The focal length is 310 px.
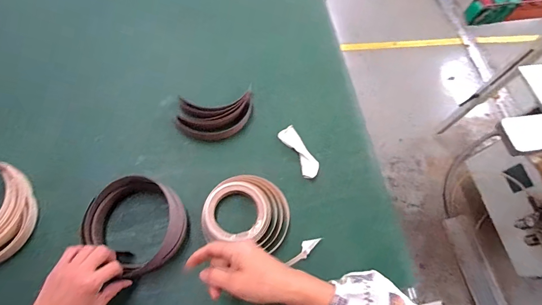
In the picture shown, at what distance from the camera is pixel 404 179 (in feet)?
5.562

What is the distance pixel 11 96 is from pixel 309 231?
83.5cm

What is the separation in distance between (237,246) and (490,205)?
153.9 centimetres

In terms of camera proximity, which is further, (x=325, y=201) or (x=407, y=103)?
(x=407, y=103)

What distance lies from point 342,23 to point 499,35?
1.042 m

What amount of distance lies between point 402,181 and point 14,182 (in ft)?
5.381

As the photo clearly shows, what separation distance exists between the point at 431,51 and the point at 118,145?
185.5 cm

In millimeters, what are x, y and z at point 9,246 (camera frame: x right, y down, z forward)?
(-399, 143, 479)

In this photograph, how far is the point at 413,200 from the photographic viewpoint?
1.646 m

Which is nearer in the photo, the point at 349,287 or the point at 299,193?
the point at 349,287

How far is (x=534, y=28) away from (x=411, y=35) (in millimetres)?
778

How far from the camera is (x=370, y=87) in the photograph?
1.954 m

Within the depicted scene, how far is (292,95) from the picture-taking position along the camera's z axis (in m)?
0.666

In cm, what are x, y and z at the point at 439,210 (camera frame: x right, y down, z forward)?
(87.6, 30.1, 163.4)

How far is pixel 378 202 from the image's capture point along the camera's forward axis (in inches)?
23.05

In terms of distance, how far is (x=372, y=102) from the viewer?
1.870 metres

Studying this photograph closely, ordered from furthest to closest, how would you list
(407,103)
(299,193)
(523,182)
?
(407,103), (523,182), (299,193)

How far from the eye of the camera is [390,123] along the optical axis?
179.3 cm

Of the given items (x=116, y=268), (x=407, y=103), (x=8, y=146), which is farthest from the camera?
(x=407, y=103)

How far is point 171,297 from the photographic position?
0.497 m

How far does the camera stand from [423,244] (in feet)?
5.089

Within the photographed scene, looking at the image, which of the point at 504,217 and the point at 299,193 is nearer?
the point at 299,193

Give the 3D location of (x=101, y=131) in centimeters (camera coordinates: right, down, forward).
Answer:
(-51.1, -6.3, 94.8)
